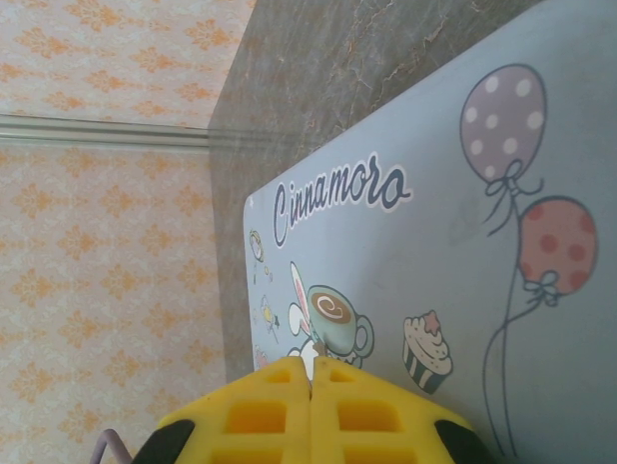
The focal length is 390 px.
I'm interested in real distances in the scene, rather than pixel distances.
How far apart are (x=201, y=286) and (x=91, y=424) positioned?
271 millimetres

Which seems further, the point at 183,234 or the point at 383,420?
the point at 183,234

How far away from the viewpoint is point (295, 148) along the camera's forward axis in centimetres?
32.9

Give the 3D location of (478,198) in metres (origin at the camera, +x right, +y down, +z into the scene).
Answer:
(0.033, -0.006, 0.075)

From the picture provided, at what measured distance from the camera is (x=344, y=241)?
0.375 ft

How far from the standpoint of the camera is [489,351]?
0.237 ft

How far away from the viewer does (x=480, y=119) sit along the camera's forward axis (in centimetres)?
7.4

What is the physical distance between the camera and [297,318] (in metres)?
0.143

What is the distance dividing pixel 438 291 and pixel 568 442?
33 mm

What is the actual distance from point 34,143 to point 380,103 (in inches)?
26.45

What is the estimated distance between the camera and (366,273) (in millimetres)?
105

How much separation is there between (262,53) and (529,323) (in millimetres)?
401

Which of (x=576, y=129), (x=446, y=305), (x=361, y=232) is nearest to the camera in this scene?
(x=576, y=129)

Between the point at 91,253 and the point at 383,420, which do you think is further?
the point at 91,253

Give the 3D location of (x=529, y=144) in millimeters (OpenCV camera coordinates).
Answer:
(38, -15, 66)

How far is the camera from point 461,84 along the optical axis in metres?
0.079

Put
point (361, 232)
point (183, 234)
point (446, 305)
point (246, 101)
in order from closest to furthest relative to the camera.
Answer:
point (446, 305), point (361, 232), point (246, 101), point (183, 234)

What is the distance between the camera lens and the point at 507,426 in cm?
6.9

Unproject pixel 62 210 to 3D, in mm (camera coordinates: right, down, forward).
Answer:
(-414, -36, 657)

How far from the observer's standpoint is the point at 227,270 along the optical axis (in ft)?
1.948

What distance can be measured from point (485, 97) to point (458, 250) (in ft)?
0.099

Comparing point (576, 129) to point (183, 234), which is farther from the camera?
point (183, 234)
